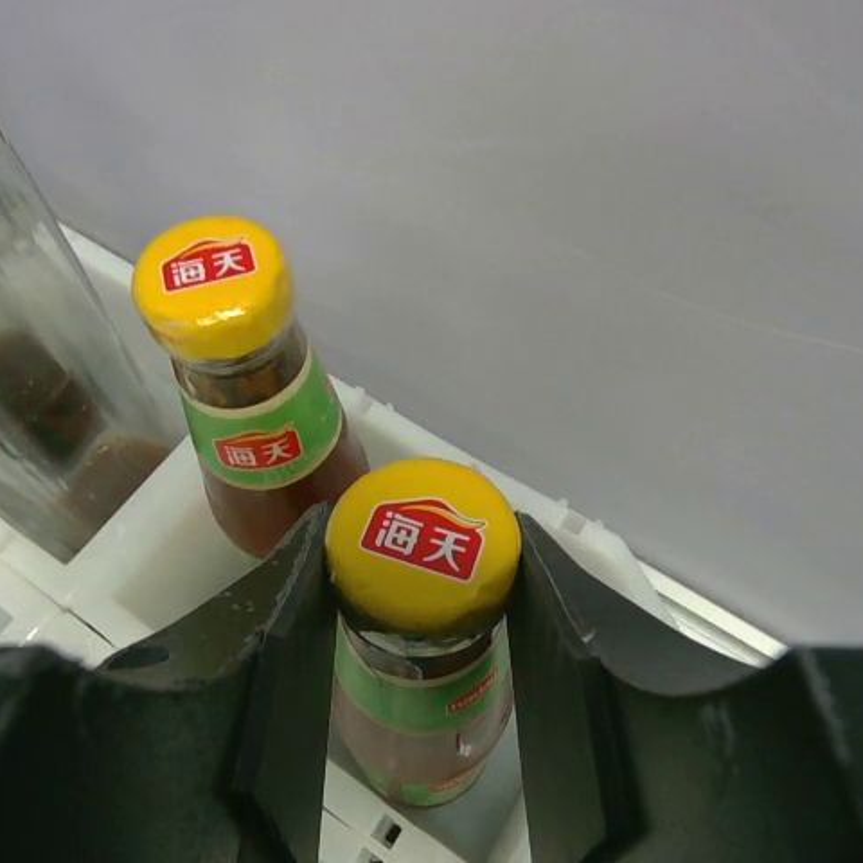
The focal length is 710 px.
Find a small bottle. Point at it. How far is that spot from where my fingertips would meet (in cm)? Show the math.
Where the fingertips would meet: at (426, 531), depth ≈ 14.9 cm
Small bottle: at (277, 450), depth ≈ 18.1 cm
Ahead = object depth - fingertip depth = 18.1 - 14.9 = 3.2 cm
Right of the fingertips ≈ -3.9 cm
Down from the fingertips ≈ -1.6 cm
Total distance = √(ahead² + right² + down²) = √(3.2² + (-3.9)² + (-1.6)²) = 5.3 cm
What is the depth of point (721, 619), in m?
0.347
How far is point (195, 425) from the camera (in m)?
0.178
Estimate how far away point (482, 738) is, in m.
0.164
